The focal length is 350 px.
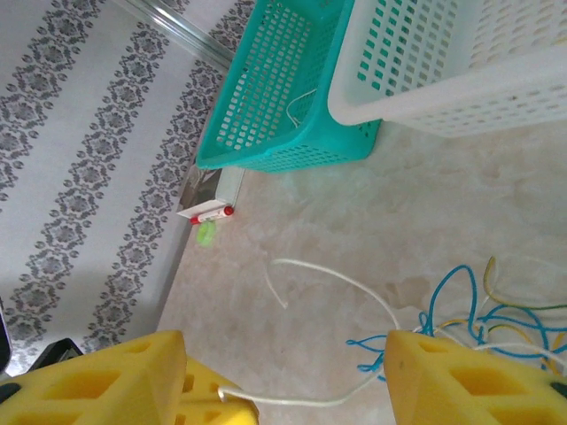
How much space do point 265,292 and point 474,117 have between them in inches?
11.50

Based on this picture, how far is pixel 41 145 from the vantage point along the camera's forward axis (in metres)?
0.614

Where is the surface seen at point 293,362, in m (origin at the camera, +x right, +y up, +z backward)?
(0.010, -0.145, -0.345)

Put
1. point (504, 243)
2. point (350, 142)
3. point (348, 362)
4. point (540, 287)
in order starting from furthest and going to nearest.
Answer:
1. point (350, 142)
2. point (348, 362)
3. point (504, 243)
4. point (540, 287)

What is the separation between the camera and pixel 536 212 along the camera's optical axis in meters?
0.223

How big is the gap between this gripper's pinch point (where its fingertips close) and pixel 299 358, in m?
0.268

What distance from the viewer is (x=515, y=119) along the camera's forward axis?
0.229 meters

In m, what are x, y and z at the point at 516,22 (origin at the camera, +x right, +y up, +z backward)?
(0.186, 0.155, -0.276)

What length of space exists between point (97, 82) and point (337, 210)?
567mm

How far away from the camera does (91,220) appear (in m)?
0.660

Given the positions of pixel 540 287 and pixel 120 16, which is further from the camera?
pixel 120 16

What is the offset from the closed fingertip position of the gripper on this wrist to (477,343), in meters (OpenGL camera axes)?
(0.124, -0.047, -0.128)

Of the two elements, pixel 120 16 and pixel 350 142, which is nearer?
pixel 350 142

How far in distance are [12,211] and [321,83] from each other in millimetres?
589

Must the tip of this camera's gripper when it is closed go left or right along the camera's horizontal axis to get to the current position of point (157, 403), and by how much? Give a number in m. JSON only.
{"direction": "left", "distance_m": 0.028}

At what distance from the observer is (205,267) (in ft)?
1.924

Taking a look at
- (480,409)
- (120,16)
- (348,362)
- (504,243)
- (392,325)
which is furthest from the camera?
(120,16)

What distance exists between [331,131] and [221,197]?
11.70 inches

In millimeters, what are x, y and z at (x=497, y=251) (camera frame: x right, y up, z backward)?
(144, -24, -232)

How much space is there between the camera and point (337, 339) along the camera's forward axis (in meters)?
0.312

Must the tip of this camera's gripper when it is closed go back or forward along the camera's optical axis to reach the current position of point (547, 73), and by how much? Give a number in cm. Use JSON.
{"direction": "forward", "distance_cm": 5.1}

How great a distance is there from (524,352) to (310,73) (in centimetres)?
45.2

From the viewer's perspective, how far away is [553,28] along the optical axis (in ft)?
0.821

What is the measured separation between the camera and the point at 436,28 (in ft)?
0.992

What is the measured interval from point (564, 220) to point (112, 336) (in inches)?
28.59

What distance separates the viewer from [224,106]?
497 millimetres
